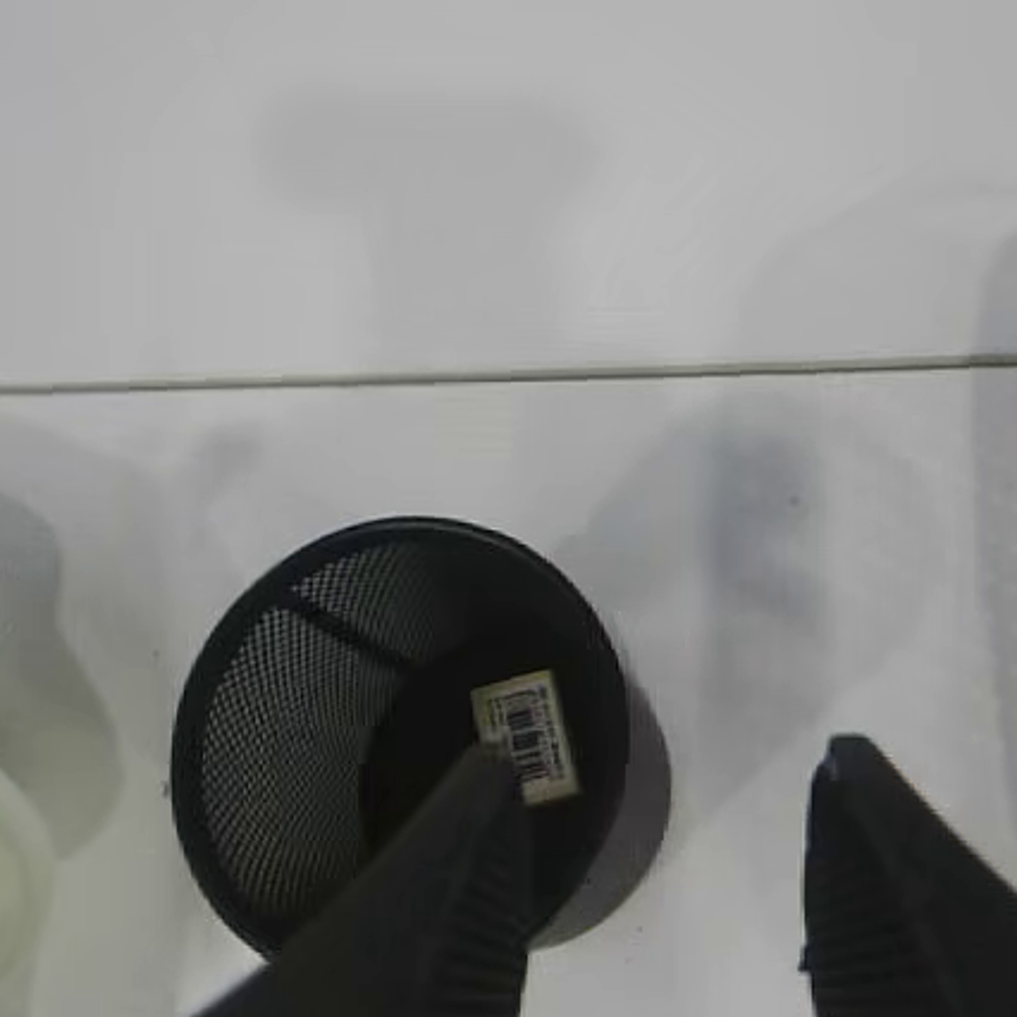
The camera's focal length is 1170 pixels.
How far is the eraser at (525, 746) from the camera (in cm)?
29.5
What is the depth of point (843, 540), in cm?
31.6
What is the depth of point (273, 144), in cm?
36.9
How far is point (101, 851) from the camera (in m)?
0.311
